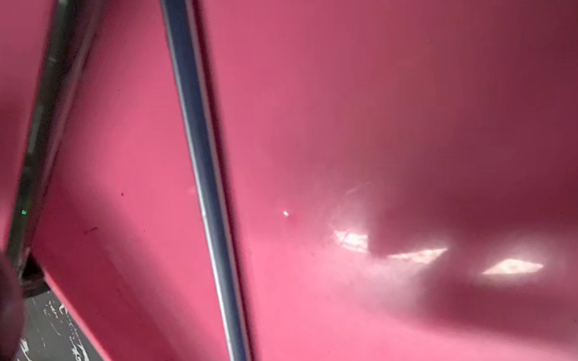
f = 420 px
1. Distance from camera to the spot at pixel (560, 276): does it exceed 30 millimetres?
yes
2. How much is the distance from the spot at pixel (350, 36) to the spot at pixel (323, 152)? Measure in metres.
0.023 metres
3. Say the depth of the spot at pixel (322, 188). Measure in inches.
4.0 inches
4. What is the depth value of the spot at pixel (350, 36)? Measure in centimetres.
8.1 centimetres
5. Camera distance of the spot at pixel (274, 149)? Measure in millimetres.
103 millimetres
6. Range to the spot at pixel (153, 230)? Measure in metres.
0.141 metres
